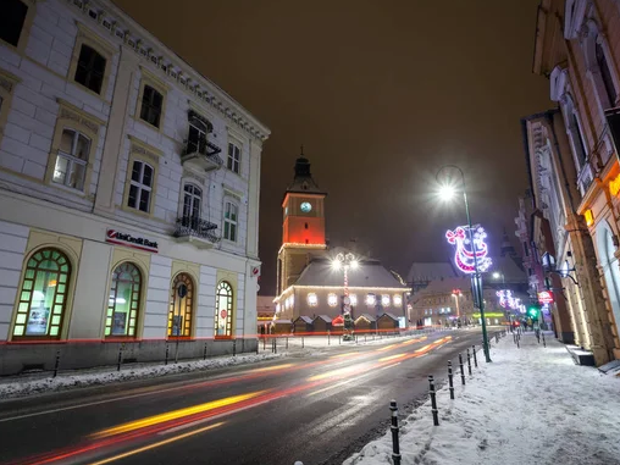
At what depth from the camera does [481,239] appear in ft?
62.7

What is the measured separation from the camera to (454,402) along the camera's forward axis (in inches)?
328

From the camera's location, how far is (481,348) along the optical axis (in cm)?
2531

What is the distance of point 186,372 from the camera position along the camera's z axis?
1367cm

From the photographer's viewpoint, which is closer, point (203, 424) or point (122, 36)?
point (203, 424)

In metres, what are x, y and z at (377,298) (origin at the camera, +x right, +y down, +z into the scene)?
(12.32, 12.20, 60.47)

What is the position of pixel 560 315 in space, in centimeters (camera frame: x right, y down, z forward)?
(2104, 700, 2833)

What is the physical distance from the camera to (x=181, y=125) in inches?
787

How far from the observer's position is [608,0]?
9.87m

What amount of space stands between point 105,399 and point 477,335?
46843 mm

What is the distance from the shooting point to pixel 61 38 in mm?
14359

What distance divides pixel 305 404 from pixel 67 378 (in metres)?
8.70

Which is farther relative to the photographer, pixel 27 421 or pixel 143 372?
pixel 143 372

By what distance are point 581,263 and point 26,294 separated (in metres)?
23.6

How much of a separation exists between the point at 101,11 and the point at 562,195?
25.2 meters

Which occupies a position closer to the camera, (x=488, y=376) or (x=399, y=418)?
(x=399, y=418)

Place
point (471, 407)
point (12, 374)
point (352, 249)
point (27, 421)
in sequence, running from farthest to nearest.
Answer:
point (352, 249) → point (12, 374) → point (471, 407) → point (27, 421)

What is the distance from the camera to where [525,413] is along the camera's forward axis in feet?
25.0

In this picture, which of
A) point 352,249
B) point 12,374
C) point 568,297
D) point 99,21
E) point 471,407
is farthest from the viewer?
point 352,249

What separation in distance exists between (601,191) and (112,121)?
21.1m

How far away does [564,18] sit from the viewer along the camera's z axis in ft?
44.5

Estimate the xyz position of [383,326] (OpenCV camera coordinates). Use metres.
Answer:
(12.01, 15.52, 54.05)

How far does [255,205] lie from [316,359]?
39.6 ft
